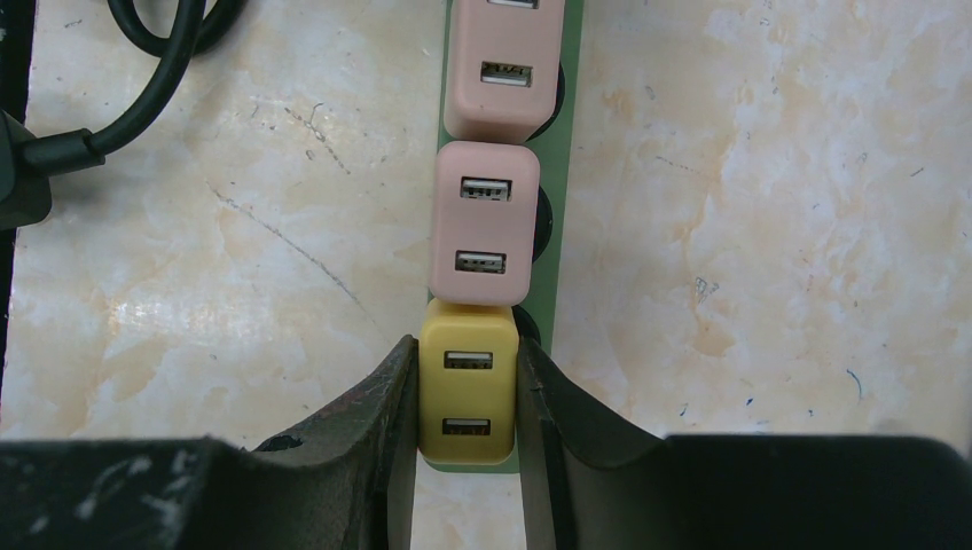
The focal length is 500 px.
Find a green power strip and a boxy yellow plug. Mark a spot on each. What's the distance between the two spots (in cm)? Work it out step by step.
Green power strip: pixel (548, 146), depth ≈ 17.0 cm
Boxy yellow plug: pixel (467, 338), depth ≈ 12.6 cm
Difference across the image ≈ 6.6 cm
Depth difference = 17.0 - 12.6 = 4.4 cm
Distance = √(difference across the image² + depth difference²) = √(6.6² + 4.4²) = 7.9 cm
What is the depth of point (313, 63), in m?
0.180
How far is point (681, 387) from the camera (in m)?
0.225
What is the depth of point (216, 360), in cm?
19.0
